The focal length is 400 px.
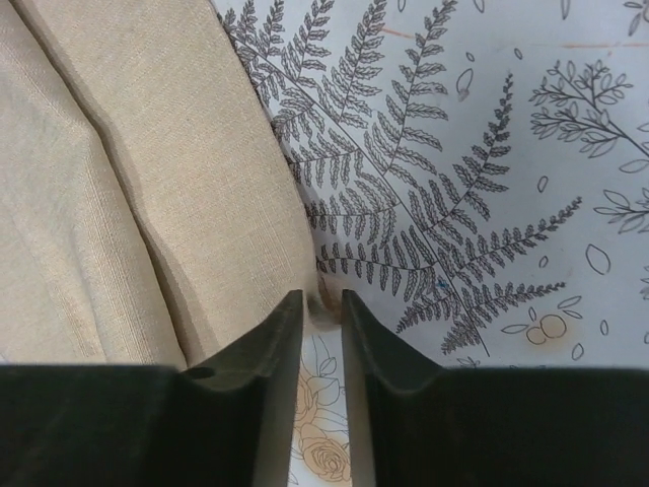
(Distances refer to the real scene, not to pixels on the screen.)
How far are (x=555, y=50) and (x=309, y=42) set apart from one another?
0.251 ft

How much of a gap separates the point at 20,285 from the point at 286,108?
0.208 meters

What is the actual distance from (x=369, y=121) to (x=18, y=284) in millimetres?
236

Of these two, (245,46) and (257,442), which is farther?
(245,46)

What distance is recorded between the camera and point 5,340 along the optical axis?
9.80 inches

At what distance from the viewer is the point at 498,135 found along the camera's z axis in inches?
4.89

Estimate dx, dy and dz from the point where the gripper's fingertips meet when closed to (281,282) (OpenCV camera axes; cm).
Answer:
(-1.7, -0.4, 2.2)

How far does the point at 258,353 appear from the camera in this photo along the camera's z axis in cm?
8.6

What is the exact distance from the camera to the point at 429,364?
0.081 meters

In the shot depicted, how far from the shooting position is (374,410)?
0.202 feet

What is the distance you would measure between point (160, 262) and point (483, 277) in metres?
0.146

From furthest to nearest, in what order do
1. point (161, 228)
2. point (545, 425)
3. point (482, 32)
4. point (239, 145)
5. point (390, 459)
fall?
point (161, 228) → point (239, 145) → point (482, 32) → point (390, 459) → point (545, 425)

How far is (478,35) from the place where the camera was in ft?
0.388

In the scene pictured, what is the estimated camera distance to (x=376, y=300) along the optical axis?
6.19 inches

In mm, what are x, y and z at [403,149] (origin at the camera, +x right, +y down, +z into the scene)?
(27, -34, 136)

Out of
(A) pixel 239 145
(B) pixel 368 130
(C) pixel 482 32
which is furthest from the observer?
(A) pixel 239 145

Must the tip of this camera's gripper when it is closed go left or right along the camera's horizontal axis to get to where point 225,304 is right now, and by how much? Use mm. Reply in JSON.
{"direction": "left", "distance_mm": 45}

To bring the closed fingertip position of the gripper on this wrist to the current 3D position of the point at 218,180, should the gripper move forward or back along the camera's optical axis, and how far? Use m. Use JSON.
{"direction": "forward", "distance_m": 0.019}

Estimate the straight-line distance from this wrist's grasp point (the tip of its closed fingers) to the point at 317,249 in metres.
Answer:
0.022

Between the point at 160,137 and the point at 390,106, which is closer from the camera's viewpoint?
the point at 390,106

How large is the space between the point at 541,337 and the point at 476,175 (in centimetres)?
6.1

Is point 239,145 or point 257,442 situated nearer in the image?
point 257,442

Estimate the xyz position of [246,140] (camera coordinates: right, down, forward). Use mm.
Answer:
(-31, -42, 157)

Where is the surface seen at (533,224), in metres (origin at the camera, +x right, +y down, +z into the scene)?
(0.068, -0.008, 0.128)

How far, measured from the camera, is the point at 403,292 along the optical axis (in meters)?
0.152

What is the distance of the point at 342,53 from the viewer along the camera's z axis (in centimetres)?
13.4

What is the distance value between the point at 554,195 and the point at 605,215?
0.052 ft
